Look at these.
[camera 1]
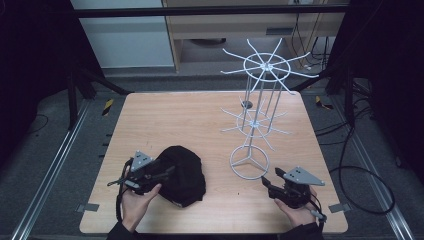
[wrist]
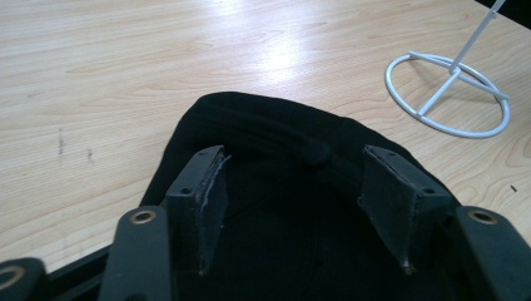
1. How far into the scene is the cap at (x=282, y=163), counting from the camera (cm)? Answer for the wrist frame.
The depth is 18.8 cm.
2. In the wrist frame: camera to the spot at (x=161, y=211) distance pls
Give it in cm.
I'd estimate 6.7 cm.
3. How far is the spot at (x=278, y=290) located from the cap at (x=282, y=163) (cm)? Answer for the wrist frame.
I'd say 8.2 cm.
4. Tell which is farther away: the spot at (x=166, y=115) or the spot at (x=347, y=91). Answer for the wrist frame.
The spot at (x=347, y=91), it's more distant.
